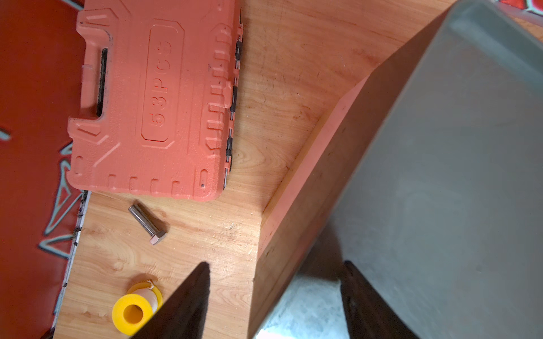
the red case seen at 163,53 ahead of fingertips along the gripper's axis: 0.21 meters.
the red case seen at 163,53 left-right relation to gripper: Left.
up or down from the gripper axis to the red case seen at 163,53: Up.
